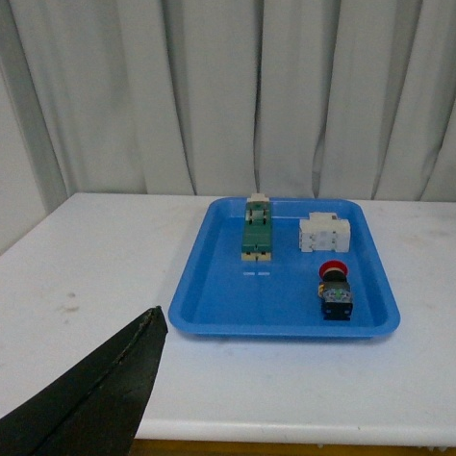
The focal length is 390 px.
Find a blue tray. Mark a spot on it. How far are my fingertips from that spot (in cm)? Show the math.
Where the fingertips would meet: at (314, 311), depth ≈ 10.2 cm
Blue tray: at (228, 296), depth ≈ 50.6 cm
Ahead = object depth − fingertip depth = 50.6 − 10.2 = 40.4 cm
Right of the fingertips ≈ -7.7 cm
Down from the fingertips ≈ 6.5 cm
Straight-line distance = √(ahead² + right² + down²) = √(40.4² + (-7.7)² + 6.5²) = 41.6 cm
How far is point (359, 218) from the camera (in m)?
0.63
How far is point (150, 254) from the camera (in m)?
0.59
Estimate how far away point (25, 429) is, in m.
0.06
